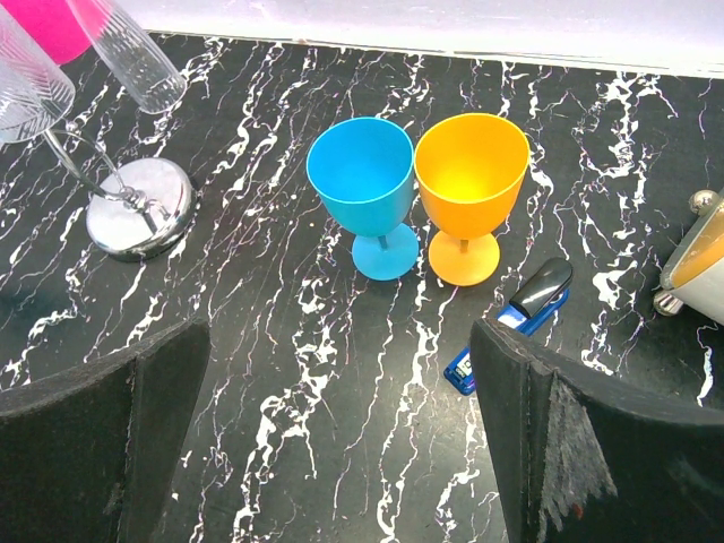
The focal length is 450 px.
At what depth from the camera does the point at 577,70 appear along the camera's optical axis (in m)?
0.551

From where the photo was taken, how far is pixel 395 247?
0.492m

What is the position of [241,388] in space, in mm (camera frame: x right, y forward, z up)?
(-126, 461, -117)

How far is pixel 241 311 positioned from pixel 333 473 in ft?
0.650

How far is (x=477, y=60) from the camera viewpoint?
1.920 feet

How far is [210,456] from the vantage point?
0.439m

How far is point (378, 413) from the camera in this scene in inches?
16.85

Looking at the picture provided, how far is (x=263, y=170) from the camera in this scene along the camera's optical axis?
0.572 m

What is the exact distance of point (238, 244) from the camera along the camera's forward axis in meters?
0.533

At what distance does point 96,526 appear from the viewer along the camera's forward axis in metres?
0.083

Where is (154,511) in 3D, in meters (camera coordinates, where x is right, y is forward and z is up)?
(-0.051, 0.108, -0.058)

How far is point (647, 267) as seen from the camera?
1.439 ft

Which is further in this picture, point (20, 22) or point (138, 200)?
point (138, 200)

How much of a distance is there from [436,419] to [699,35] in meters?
0.529

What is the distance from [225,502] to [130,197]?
37.1 cm

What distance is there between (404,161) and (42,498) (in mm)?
339

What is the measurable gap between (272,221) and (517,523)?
0.472m

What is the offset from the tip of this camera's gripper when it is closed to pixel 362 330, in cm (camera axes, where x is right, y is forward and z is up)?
(0.8, 31.4, -4.1)

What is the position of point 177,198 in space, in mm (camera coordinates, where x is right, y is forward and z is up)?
(-231, 550, 96)

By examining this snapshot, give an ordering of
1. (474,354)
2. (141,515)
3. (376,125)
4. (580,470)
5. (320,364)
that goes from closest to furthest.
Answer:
(580,470)
(141,515)
(474,354)
(376,125)
(320,364)

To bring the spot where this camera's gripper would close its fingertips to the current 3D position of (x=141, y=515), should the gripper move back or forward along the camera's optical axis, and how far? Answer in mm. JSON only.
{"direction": "back", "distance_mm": 48}

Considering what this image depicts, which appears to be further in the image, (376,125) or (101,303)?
(101,303)

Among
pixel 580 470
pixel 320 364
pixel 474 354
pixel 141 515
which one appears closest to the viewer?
pixel 580 470

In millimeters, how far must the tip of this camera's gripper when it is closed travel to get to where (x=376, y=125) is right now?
254

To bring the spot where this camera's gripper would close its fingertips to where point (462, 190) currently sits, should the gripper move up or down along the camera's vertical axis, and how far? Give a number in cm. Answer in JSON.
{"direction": "up", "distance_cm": 9.2}

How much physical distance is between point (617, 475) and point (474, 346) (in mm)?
77

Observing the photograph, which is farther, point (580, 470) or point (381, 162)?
point (381, 162)
